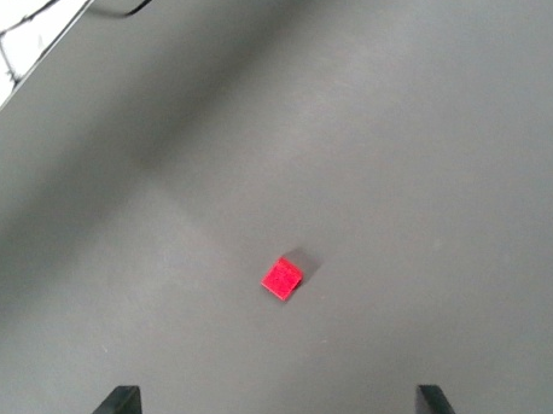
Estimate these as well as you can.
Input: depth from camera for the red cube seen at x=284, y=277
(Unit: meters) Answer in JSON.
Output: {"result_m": 0.584}
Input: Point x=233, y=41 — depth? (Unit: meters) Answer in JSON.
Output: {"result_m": 0.586}
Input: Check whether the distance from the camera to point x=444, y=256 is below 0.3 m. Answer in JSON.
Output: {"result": false}
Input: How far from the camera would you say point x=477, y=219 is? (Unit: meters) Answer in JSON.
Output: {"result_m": 0.560}
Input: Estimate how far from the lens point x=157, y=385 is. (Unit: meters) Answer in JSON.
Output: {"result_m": 0.617}
